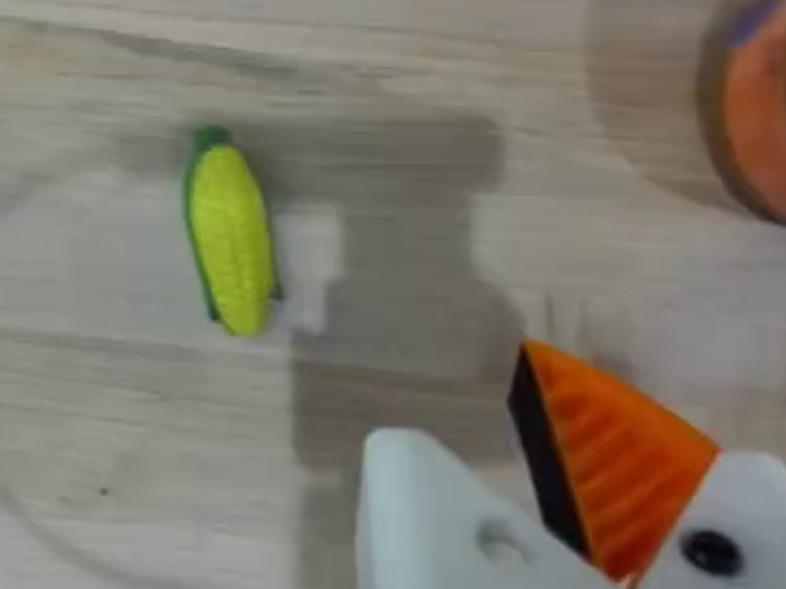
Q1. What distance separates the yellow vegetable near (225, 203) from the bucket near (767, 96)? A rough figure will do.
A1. About 23 centimeters.

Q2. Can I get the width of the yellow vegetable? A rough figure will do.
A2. About 3 centimeters.

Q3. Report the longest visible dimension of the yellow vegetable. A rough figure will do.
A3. About 10 centimeters.

